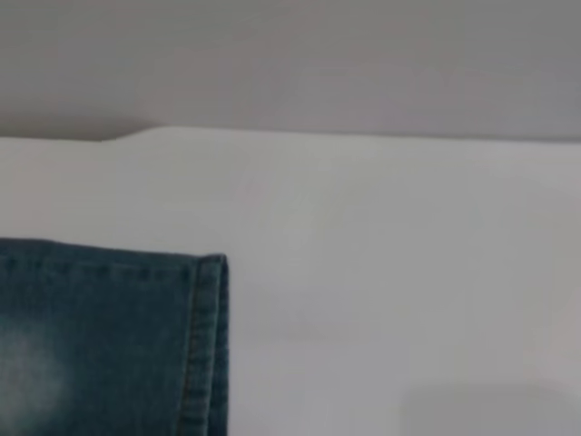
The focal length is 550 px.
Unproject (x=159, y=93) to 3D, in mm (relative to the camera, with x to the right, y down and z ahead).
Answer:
(-109, -100, 438)

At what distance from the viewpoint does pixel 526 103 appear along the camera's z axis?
443 millimetres

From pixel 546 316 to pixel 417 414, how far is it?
119 mm

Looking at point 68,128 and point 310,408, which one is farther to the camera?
point 68,128

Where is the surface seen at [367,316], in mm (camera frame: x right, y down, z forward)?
(47, 65, 366)

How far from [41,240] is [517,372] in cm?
33.2

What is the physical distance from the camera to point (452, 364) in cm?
34.7

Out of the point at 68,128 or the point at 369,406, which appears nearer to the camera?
the point at 369,406

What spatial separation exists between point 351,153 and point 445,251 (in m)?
0.118

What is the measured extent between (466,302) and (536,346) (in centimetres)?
5.1

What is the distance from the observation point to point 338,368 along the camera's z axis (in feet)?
1.123

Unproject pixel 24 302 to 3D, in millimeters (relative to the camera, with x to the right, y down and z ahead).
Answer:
(-178, 54, 362)

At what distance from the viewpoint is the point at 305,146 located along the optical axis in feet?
1.539

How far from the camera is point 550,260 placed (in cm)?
40.4

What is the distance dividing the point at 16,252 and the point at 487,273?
1.083 feet

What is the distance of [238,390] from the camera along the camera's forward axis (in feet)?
1.087

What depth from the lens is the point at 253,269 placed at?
387 mm

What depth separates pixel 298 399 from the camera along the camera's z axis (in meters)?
0.329

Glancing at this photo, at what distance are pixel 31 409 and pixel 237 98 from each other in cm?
26.2

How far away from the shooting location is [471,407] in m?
0.330
